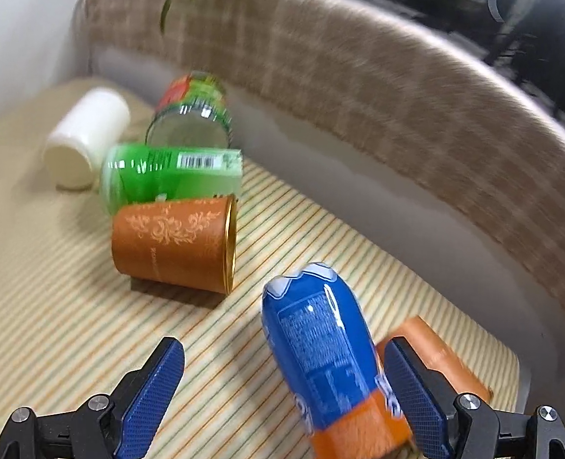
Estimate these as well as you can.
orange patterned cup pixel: [174, 244]
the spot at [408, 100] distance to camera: 23.0 centimetres.
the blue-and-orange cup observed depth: 14.8 centimetres.
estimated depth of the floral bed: No floral bed visible.
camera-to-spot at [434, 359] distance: 16.2 centimetres.
